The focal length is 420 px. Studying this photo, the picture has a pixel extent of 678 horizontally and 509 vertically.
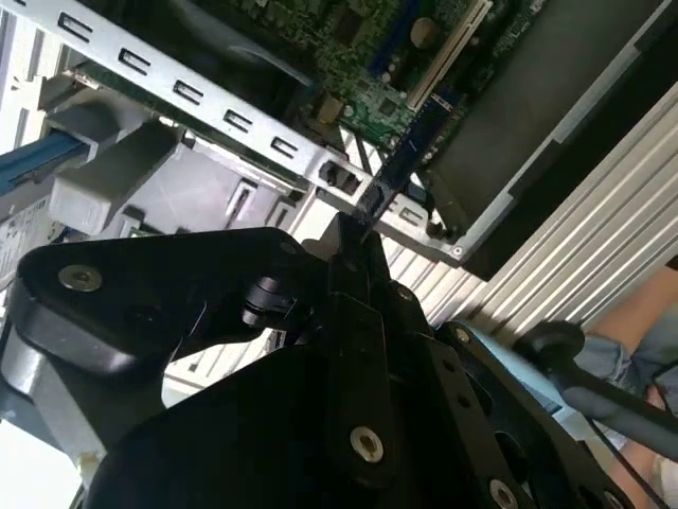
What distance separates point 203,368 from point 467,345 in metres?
0.435

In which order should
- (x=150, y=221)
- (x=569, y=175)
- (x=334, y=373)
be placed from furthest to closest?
(x=150, y=221) > (x=569, y=175) > (x=334, y=373)

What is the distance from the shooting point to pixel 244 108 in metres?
0.174

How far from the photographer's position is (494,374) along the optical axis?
0.336 feet

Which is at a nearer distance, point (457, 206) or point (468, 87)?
point (457, 206)

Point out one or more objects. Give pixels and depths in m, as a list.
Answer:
- ram [407, 153]: 0.136 m

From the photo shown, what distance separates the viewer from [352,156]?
0.891ft

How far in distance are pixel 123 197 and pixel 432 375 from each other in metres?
0.220

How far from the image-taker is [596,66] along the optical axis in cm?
22.4

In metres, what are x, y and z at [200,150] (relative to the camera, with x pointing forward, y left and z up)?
(0.274, 0.090, 0.068)

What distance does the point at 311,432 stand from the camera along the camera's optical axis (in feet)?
0.229

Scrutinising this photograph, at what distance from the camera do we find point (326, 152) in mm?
186

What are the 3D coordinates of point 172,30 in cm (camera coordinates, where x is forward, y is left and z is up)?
(17.2, 6.9, 9.3)

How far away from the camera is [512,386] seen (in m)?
0.100

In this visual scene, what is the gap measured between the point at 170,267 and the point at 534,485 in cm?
8.6

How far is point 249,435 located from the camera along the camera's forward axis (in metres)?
0.064

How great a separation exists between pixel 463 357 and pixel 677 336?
1010 mm

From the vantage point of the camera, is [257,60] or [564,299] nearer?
[257,60]
